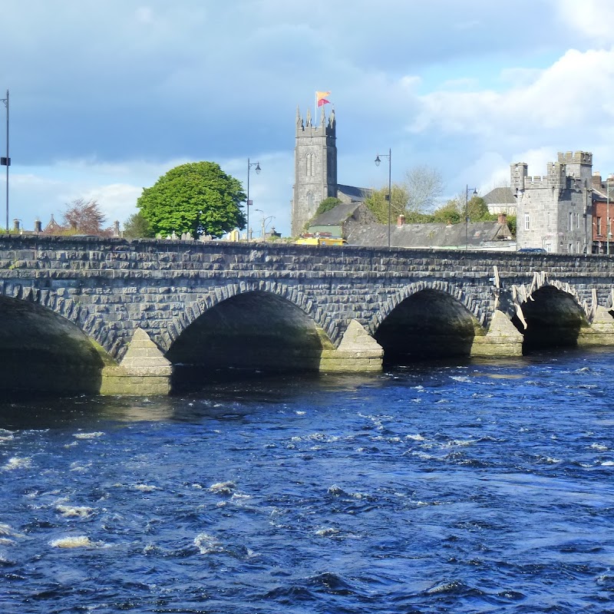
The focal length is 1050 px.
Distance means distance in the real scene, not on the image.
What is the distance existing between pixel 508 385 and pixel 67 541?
2342cm

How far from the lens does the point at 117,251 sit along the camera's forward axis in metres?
32.2

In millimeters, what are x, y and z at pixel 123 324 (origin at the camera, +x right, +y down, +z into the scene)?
(-5621, 530, 32250)

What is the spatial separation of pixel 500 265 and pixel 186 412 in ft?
71.7

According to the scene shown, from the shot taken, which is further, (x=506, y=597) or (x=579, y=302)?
(x=579, y=302)

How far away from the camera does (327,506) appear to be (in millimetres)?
20453

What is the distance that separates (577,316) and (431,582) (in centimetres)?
4087

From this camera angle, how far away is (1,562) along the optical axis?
16.9m

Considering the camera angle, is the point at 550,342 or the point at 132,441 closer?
the point at 132,441

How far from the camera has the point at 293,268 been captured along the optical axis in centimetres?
3800

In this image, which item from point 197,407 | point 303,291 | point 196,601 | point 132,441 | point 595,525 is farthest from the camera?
point 303,291

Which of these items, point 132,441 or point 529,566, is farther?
point 132,441

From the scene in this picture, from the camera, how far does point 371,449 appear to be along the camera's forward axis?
1030 inches

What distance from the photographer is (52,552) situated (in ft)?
57.2

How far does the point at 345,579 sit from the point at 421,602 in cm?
143

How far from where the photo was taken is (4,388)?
36.7m

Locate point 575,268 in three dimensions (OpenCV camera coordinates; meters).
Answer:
(13.67, -1.97, 53.50)

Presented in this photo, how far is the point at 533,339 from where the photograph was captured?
58312mm

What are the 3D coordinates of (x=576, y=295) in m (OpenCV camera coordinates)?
(13.74, -0.57, 53.66)

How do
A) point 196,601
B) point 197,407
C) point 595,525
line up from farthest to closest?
point 197,407, point 595,525, point 196,601

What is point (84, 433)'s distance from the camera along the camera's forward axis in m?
27.4

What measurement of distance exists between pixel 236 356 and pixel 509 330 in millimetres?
12706

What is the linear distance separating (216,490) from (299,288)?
17.3 m
